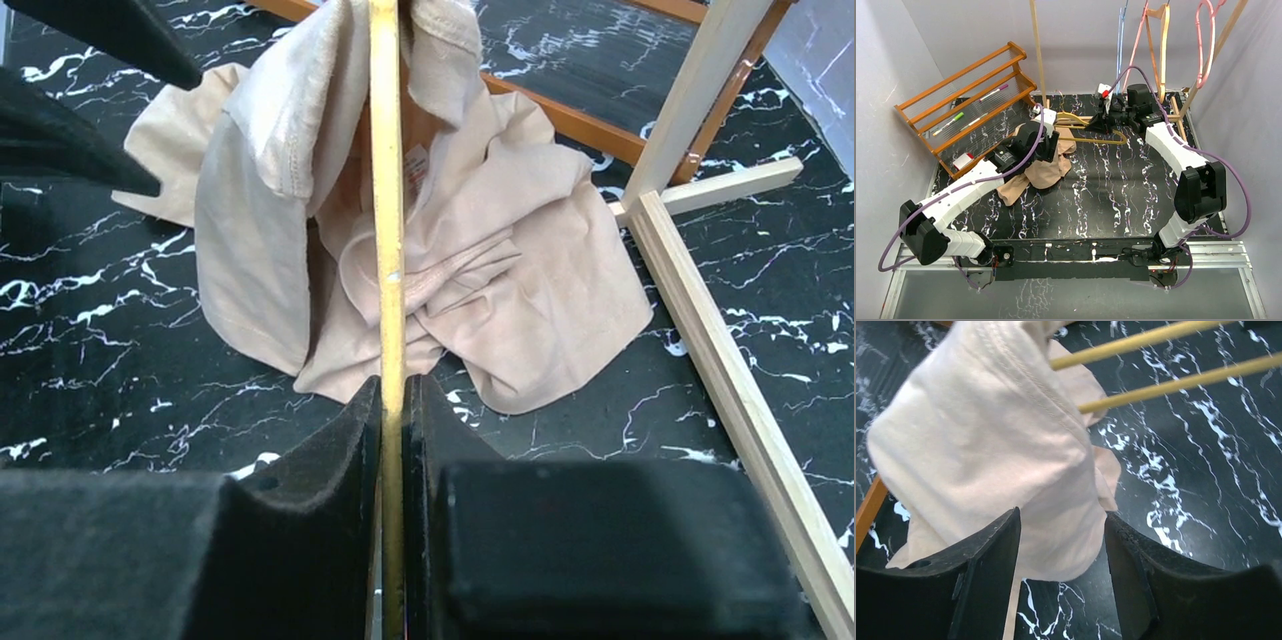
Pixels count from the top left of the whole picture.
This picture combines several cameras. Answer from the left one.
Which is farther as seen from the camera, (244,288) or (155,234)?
(155,234)

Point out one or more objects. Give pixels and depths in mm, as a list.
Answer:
- pale wooden post (720, 399): 345 mm

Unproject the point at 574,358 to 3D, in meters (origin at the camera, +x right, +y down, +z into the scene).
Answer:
(0.102, 0.023, 0.367)

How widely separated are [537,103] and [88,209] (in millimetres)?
399

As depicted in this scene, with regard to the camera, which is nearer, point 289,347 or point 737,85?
point 289,347

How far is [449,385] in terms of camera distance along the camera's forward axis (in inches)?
14.89

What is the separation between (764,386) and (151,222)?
498 mm

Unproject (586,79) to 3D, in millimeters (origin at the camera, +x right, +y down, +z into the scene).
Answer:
(145, -225, 477)

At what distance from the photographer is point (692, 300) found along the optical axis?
0.349m

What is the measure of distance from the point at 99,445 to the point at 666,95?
21.46 inches

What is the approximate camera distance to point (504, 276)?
1.217ft

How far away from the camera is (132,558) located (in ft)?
0.097

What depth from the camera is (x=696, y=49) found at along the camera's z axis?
271 mm

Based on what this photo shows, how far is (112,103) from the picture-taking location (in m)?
0.507

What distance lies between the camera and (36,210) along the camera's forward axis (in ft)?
1.514

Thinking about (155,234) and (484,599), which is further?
(155,234)

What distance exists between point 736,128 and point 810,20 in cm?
11.3

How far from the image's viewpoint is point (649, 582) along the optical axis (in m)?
0.029
